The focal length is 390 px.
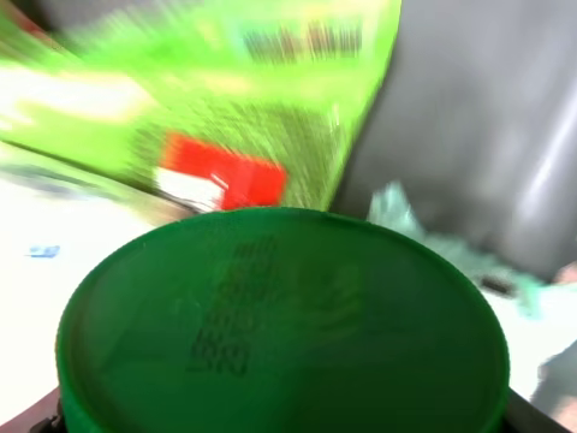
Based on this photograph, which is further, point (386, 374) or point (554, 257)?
point (554, 257)

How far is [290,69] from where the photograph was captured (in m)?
0.109

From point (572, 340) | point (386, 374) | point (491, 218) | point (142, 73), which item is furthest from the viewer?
point (491, 218)

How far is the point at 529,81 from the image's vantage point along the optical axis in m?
0.130

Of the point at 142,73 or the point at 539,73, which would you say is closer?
the point at 142,73

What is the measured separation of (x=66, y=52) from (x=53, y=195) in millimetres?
36

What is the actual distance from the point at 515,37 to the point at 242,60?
0.091 m

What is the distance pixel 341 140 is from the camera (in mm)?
120

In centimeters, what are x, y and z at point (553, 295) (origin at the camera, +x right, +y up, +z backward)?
(8.3, -2.5, -12.3)

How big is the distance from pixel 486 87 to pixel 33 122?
13.6cm

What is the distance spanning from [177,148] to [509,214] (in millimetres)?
117

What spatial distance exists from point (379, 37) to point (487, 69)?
0.044 metres

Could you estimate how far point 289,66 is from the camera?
10.8 centimetres

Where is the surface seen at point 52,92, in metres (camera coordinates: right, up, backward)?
(-0.057, 0.030, -0.093)

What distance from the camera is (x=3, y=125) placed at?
0.094m

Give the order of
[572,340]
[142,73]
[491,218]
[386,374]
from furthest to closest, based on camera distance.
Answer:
[491,218] > [572,340] > [142,73] > [386,374]

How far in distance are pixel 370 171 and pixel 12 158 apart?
108 mm

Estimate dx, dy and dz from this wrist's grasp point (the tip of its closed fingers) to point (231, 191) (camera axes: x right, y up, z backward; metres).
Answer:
(-0.014, 0.041, -0.018)

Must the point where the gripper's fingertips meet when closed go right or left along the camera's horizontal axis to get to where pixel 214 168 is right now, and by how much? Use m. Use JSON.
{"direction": "left", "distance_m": 0.019}

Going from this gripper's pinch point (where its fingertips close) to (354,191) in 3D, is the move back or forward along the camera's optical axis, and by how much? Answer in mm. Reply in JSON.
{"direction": "forward", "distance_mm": 48}

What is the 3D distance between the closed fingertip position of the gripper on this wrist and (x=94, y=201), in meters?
0.063

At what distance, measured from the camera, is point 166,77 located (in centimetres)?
9.9

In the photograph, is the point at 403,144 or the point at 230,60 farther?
the point at 403,144

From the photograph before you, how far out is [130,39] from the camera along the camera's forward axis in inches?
3.77

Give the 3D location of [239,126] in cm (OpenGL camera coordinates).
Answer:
(-1.4, 2.5, -10.9)

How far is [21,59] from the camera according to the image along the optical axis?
0.292ft

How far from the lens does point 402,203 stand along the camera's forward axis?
5.17 inches
